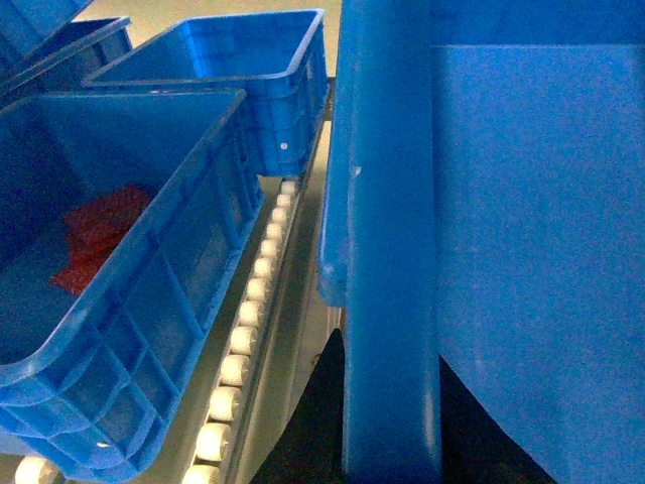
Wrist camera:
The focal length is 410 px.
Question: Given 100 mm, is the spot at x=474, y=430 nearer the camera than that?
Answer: Yes.

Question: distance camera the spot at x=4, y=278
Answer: 517 mm.

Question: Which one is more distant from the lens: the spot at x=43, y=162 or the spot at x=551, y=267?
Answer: The spot at x=43, y=162.

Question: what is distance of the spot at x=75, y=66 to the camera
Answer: 771 mm.

